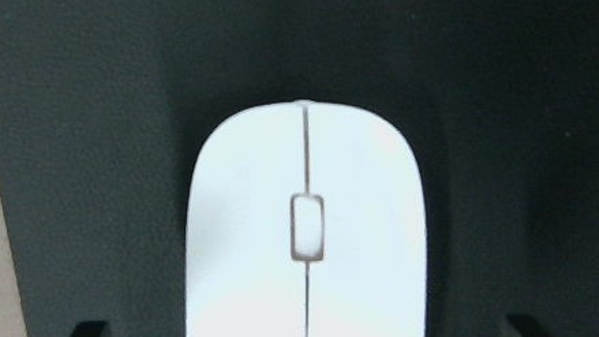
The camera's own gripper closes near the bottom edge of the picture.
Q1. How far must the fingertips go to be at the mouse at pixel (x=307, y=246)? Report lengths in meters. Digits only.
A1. 0.026

